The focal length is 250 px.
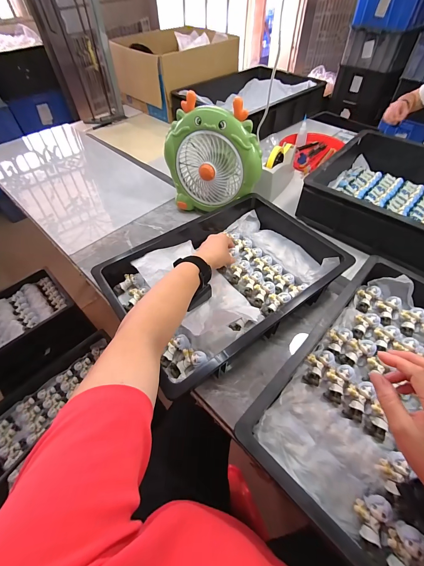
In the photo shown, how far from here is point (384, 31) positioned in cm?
152.5

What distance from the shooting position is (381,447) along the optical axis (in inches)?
14.09

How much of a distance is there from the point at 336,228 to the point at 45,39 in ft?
6.77

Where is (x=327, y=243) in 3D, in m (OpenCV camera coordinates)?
(0.252, -0.088, 0.550)

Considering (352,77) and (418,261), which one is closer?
(418,261)

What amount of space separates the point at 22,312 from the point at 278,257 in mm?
1303

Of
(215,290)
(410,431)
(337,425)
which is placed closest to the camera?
(410,431)

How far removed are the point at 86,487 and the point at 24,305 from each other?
1.39 metres

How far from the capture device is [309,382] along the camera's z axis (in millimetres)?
412

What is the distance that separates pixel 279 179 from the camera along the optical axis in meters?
0.76

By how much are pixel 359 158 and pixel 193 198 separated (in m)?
0.59

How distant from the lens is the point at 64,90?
174.6 centimetres

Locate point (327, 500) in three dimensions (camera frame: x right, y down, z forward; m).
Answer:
(0.150, 0.281, 0.324)

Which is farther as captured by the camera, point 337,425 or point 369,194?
point 369,194

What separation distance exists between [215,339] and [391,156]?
2.631 feet

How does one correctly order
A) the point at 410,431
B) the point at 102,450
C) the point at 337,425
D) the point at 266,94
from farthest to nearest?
the point at 266,94 → the point at 337,425 → the point at 410,431 → the point at 102,450

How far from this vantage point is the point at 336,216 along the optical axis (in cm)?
63.9

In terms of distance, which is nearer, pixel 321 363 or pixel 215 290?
pixel 321 363

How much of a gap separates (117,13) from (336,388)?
2.70m

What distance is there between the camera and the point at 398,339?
1.485 feet

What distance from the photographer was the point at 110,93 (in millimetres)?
1131

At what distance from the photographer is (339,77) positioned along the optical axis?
1.84m

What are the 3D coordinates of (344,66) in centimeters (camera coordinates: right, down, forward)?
(94.2, -153.7, 178.5)
